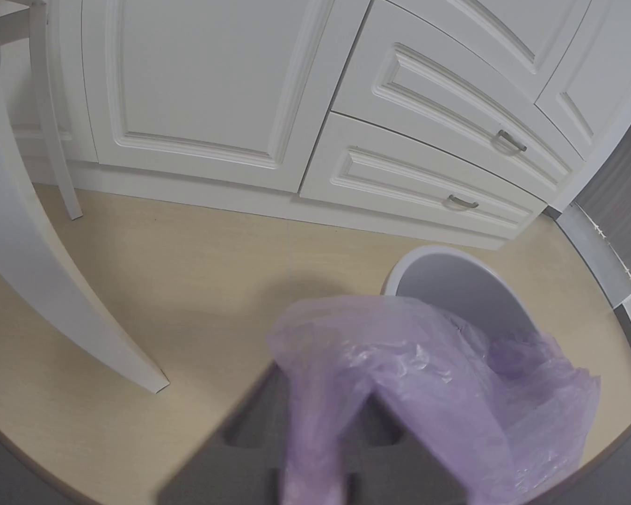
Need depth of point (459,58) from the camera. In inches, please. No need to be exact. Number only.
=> 11
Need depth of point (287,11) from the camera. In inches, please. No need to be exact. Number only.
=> 9
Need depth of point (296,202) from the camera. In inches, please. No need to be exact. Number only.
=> 20
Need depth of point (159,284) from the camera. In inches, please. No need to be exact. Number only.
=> 14
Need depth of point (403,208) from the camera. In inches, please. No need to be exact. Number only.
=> 21
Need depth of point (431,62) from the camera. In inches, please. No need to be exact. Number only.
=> 11
